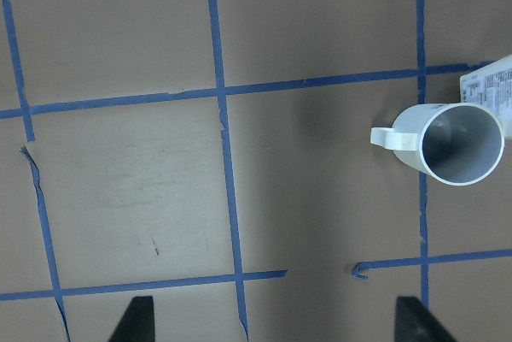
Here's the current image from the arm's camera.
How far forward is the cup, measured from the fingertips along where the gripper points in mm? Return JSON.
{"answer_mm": 327}
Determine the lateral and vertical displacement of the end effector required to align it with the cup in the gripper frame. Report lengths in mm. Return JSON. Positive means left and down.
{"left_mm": -237, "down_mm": -48}
